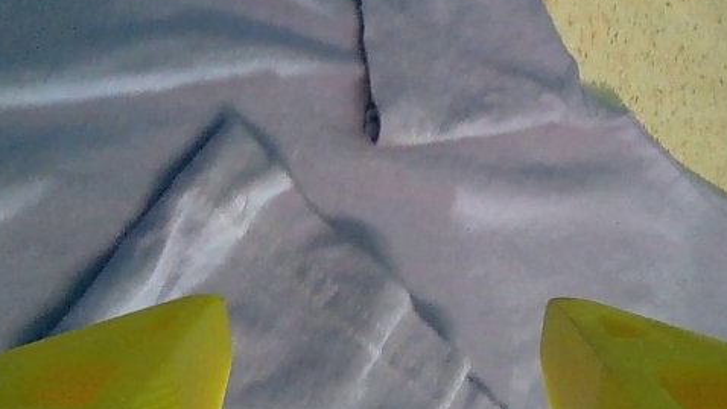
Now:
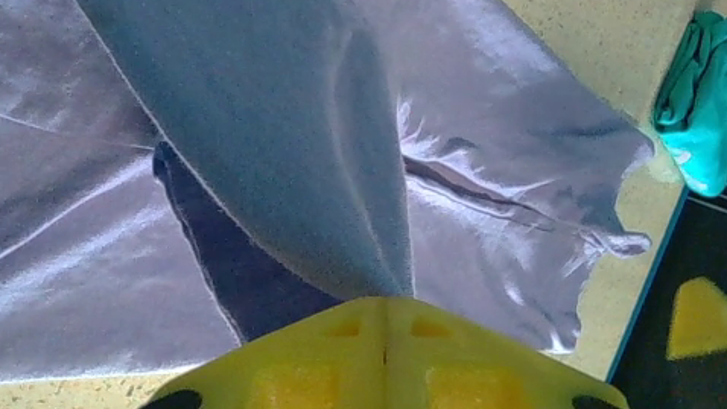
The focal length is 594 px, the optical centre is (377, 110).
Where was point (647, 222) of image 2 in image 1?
out of view
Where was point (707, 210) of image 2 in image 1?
out of view
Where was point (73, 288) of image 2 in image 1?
out of view
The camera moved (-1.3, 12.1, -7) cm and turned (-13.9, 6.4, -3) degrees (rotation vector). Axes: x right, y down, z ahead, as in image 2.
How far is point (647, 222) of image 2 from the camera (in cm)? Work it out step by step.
Match in image 1: out of view, so can't triangulate
Depth by eye ≈ 72.5 cm
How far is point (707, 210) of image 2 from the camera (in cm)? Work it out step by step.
Match in image 1: out of view, so can't triangulate
Depth by eye ≈ 82.6 cm
